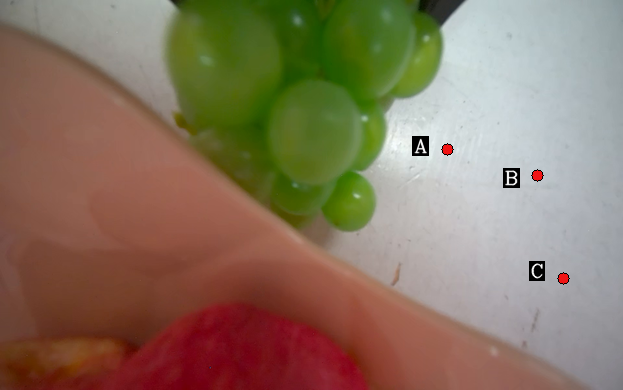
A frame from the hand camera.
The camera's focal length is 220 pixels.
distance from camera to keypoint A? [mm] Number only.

106

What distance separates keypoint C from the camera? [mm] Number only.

105

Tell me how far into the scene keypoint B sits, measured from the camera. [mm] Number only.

110

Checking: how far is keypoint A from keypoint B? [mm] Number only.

49

